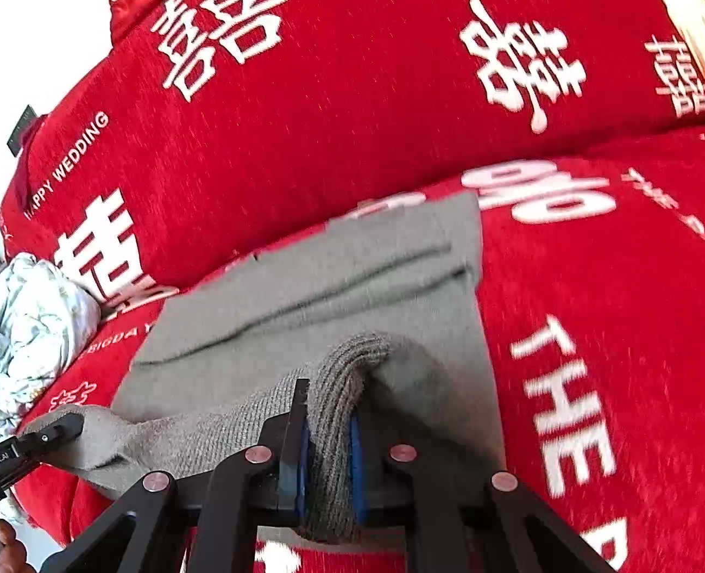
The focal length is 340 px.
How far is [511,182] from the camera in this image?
378 millimetres

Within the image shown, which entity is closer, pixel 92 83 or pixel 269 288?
pixel 269 288

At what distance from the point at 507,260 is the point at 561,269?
0.049m

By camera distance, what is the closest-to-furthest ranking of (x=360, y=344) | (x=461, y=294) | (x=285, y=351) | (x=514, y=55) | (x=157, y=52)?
(x=360, y=344)
(x=461, y=294)
(x=285, y=351)
(x=514, y=55)
(x=157, y=52)

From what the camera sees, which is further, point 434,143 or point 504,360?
point 434,143

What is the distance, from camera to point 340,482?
81 millimetres

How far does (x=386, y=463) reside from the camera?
2.84 inches

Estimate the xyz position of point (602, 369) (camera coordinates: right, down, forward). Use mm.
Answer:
(144, 44, 147)

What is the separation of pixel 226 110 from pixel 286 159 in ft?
0.417

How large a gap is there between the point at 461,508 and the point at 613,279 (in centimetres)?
21.9

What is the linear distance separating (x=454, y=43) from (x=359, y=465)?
1.581 ft

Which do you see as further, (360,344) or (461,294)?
(461,294)

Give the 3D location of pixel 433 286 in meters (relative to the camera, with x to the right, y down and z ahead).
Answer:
(0.063, 0.000, 0.257)

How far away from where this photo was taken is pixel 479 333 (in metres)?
0.200

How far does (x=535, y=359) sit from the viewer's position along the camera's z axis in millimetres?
175

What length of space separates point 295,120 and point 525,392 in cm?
42.3

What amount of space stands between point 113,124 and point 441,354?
0.704 metres

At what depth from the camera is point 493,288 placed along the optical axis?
235mm

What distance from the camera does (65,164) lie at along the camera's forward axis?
0.521m

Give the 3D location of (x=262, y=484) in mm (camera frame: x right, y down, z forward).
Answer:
(-21, 47, 67)

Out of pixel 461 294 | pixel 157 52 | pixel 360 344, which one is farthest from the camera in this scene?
pixel 157 52

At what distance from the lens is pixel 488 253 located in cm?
27.3

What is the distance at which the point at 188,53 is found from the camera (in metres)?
0.400
